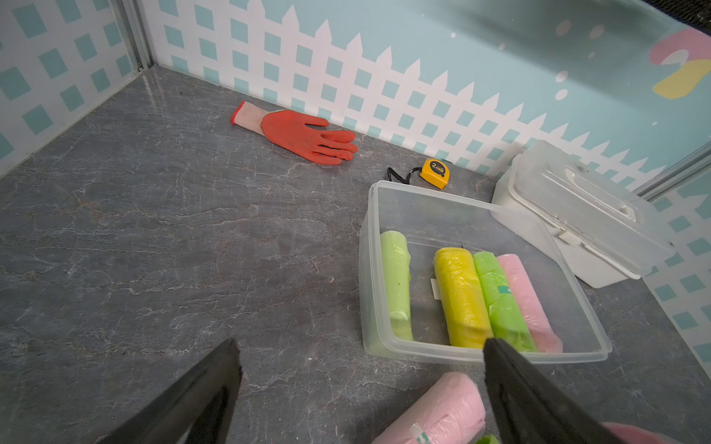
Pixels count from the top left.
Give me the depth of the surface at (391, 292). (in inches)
About 11.5 inches from the camera.
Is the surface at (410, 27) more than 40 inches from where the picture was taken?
no
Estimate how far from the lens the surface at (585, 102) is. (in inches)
Depth: 20.4 inches.
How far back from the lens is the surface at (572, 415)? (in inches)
Around 2.3 inches.
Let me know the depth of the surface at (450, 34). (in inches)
Somewhere near 17.6 inches.
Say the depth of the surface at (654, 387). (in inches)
Somewhere near 15.7 inches.
